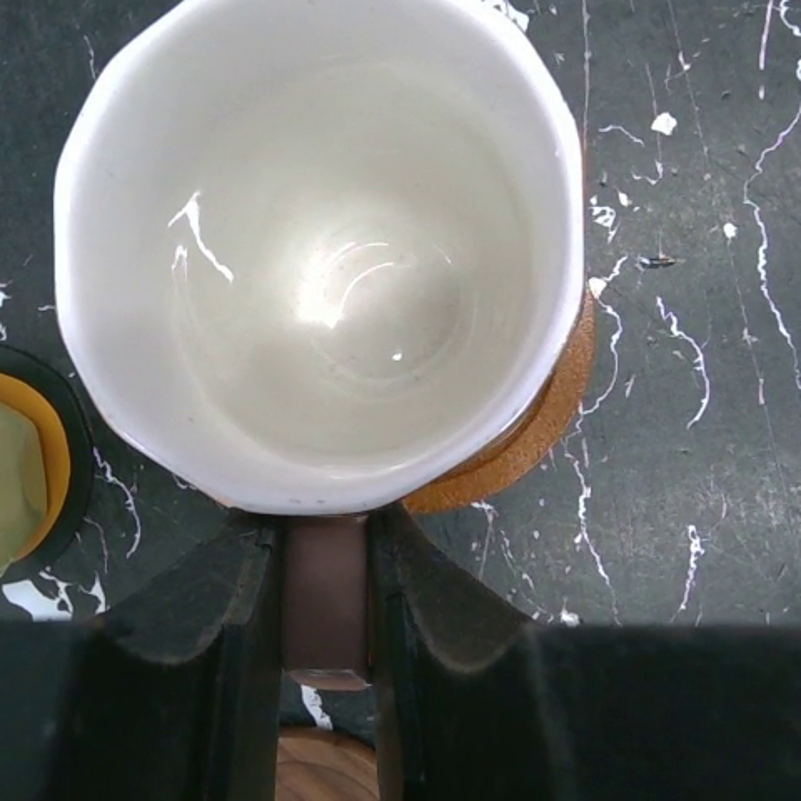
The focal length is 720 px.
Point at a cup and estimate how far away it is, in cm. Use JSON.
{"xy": [317, 176], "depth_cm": 13.4}
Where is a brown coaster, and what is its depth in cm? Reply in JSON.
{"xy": [504, 459], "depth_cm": 21.7}
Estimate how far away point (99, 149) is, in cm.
11.2
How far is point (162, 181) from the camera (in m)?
0.119
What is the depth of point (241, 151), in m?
0.124
